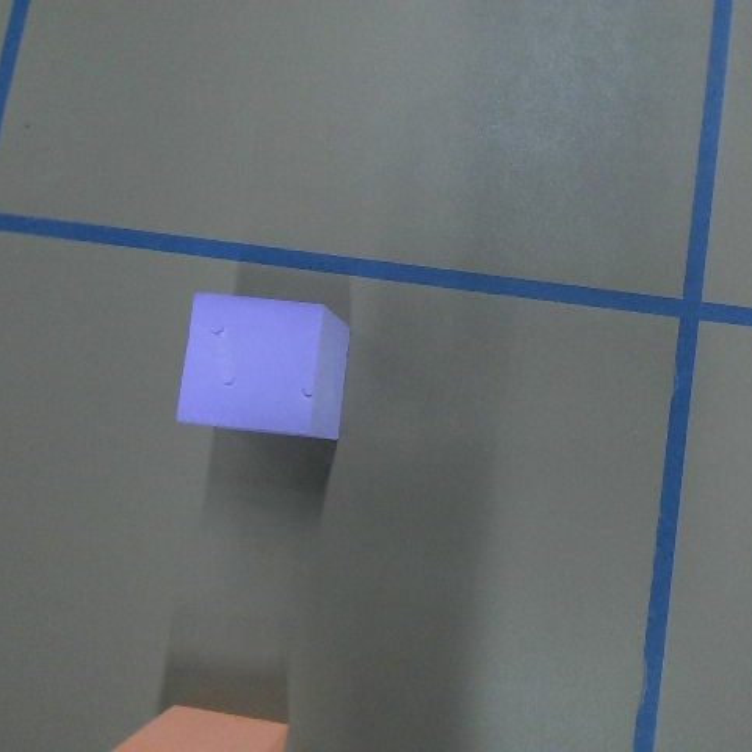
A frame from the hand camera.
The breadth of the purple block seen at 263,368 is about 0.080 m.
